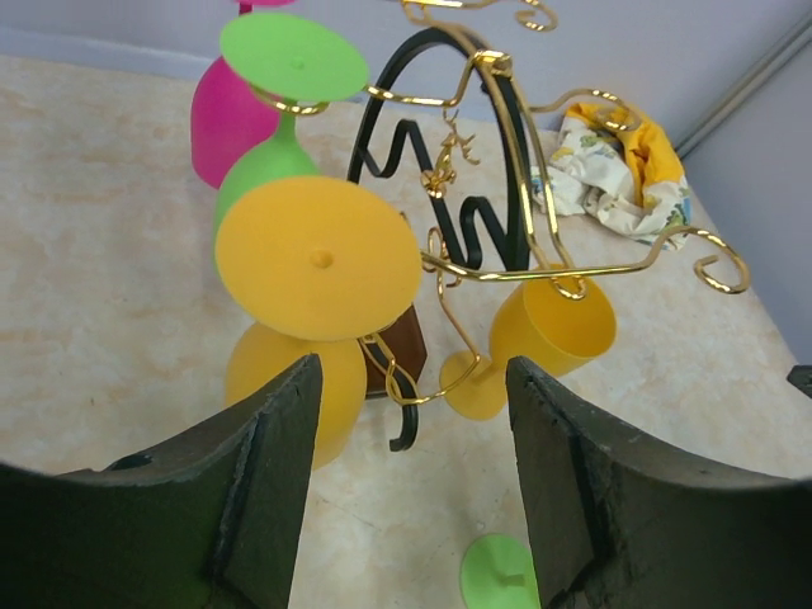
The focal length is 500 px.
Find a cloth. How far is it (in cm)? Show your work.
Location: (622, 178)
Endpoints: (607, 226), (645, 115)
Apparent size = sqrt((645 - 607)^2 + (226 - 115)^2) = 117 px
Physical size ≈ 17.3 cm
Distance = focal length * physical size / apparent size = 500 * 17.3 / 117 = 73.9 cm
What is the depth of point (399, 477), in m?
0.435
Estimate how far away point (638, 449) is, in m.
0.080
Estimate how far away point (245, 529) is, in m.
0.083
